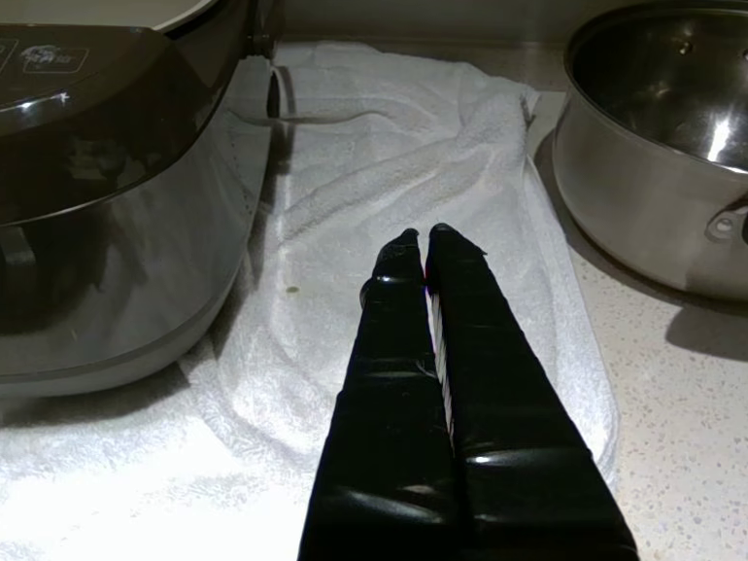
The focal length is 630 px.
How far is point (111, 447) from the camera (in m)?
0.336
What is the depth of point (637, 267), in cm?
40.2
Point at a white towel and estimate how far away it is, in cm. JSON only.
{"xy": [121, 494], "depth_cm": 31.8}
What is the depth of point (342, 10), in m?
0.621
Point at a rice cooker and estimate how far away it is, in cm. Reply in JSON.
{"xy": [14, 165], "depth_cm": 22.7}
